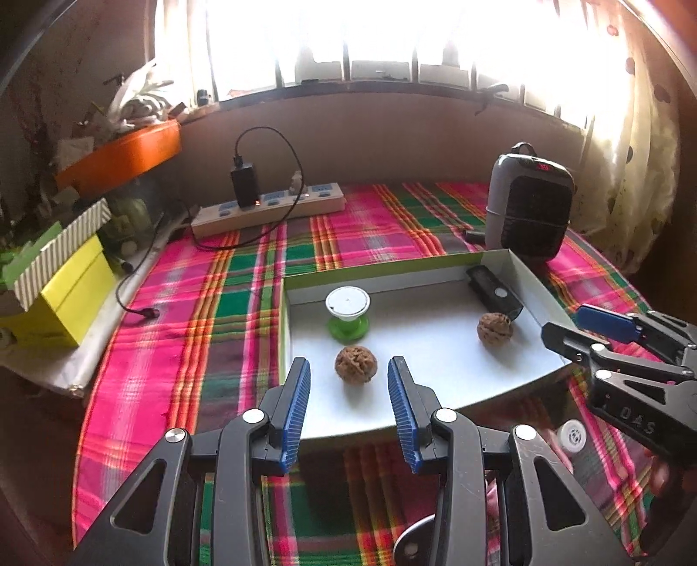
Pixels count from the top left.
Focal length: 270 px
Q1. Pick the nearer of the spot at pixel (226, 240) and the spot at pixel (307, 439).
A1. The spot at pixel (307, 439).

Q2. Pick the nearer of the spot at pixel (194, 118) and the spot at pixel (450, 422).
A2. The spot at pixel (450, 422).

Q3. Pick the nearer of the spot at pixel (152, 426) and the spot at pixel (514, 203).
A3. The spot at pixel (152, 426).

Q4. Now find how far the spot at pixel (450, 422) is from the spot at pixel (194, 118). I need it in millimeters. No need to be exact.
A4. 639 millimetres.

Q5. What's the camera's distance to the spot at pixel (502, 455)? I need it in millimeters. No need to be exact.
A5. 61 millimetres.

